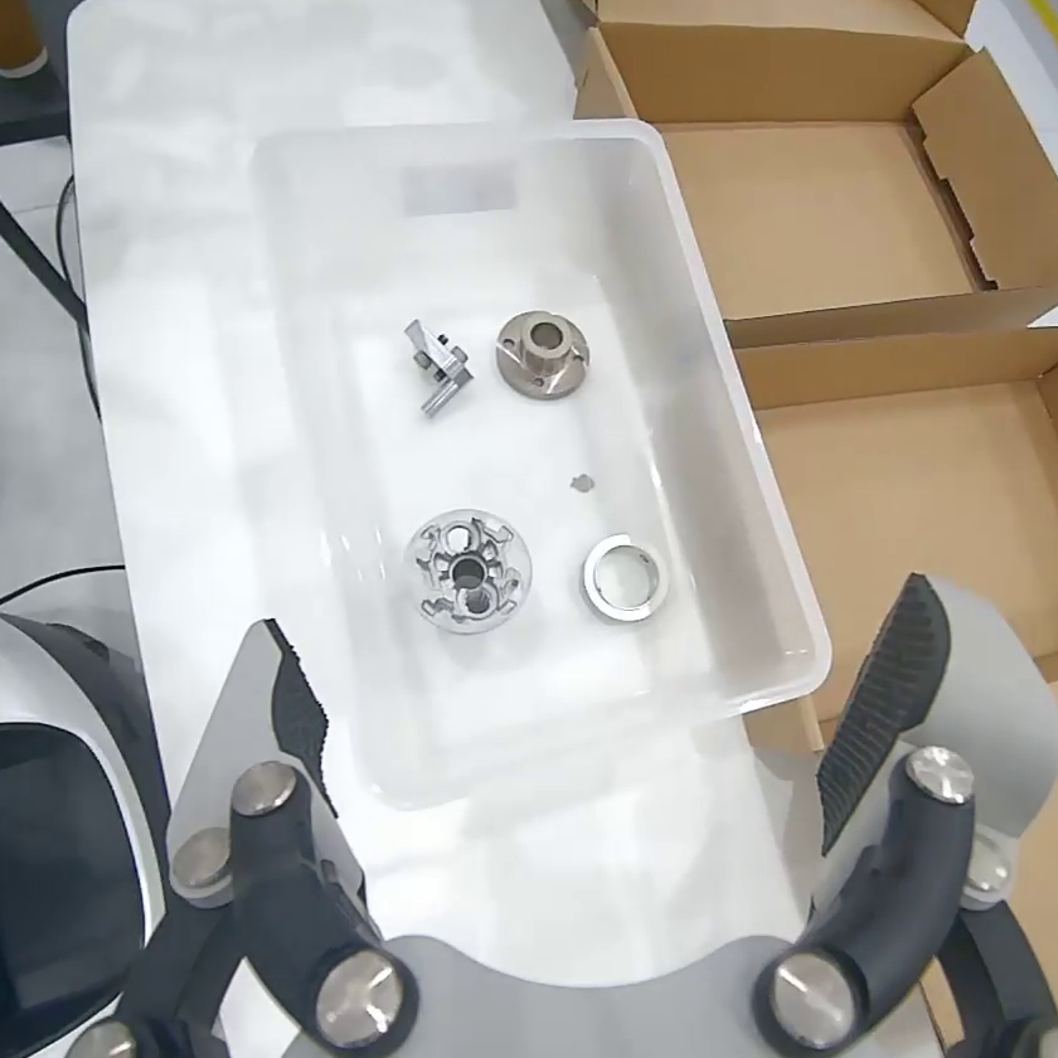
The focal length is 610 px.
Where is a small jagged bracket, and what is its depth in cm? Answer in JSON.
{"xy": [440, 372], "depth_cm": 34.2}
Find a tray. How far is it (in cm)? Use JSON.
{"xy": [694, 271], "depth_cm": 29.5}
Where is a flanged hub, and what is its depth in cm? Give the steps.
Pixel: (540, 355)
Edges: (495, 356), (588, 356)
Size in the image = 588 - 495 = 93 px
Actual size ≈ 5.5 cm
Distance from the camera = focal length * actual size / size in the image = 610 * 5.5 / 93 = 36.1 cm
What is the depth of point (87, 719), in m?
0.52
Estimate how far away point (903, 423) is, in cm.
40.9
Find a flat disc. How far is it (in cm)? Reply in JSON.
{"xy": [471, 567], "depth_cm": 28.3}
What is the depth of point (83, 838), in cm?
51.2
